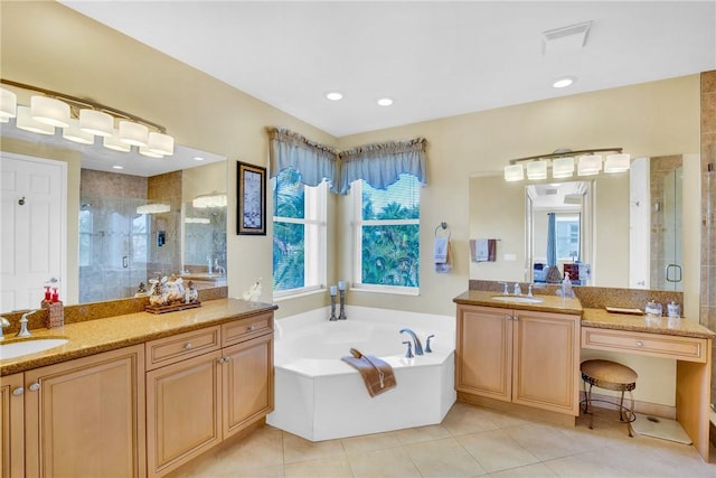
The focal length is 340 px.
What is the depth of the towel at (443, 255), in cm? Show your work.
Opposite edges: (440, 237), (443, 273)
Real size ≈ 35.7 cm
Size in the image = √((443 - 440)² + (273 - 237)²) = 36 px
Distance = focal length · real size / size in the image = 340 · 35.7 / 36 = 337.2 cm
